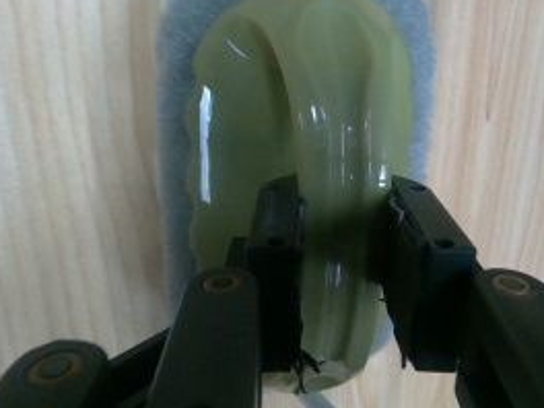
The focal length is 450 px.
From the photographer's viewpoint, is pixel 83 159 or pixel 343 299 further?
pixel 83 159

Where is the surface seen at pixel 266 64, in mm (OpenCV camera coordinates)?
(-1, -30, 95)

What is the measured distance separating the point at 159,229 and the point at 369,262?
3.54 inches

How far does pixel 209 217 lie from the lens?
0.402ft

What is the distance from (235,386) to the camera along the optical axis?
0.053 m

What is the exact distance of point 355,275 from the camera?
0.312 feet

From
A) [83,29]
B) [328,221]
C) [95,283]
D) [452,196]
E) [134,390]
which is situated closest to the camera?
[134,390]

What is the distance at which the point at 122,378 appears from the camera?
0.065 metres

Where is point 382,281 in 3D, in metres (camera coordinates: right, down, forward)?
(0.024, 0.017, 0.096)

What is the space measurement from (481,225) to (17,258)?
0.223 m

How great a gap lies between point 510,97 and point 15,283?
23.5 cm

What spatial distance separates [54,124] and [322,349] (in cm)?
10.1

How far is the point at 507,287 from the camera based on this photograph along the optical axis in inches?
2.73

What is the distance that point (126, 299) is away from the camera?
0.163 m

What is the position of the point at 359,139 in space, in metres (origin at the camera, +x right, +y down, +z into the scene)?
(0.018, -0.013, 0.089)

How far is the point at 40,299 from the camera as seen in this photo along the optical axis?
5.90 inches

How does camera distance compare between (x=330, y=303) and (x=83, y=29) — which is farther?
(x=83, y=29)

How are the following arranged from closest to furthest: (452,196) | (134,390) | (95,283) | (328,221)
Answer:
(134,390), (328,221), (95,283), (452,196)

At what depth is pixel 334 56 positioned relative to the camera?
0.087m

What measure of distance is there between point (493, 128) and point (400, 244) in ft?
0.578

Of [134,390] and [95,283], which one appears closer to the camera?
[134,390]

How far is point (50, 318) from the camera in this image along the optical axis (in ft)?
0.503
